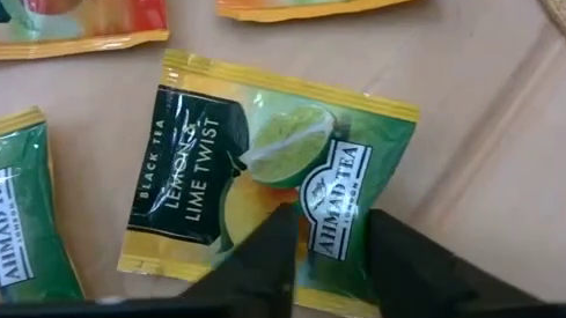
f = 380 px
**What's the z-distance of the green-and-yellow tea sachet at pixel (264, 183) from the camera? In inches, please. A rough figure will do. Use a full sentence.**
Measured from the camera, the green-and-yellow tea sachet at pixel (264, 183) is 4 inches away.

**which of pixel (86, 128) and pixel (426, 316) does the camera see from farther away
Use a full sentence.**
Of pixel (86, 128) and pixel (426, 316), the more distant from the viewpoint is pixel (86, 128).

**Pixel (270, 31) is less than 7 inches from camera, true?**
Yes.

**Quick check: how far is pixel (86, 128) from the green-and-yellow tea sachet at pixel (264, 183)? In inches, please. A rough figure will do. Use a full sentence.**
Taking depth into account, pixel (86, 128) and the green-and-yellow tea sachet at pixel (264, 183) are 2 inches apart.

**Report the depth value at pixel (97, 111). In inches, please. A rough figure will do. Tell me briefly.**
Pixel (97, 111) lies at roughly 4 inches from the camera.

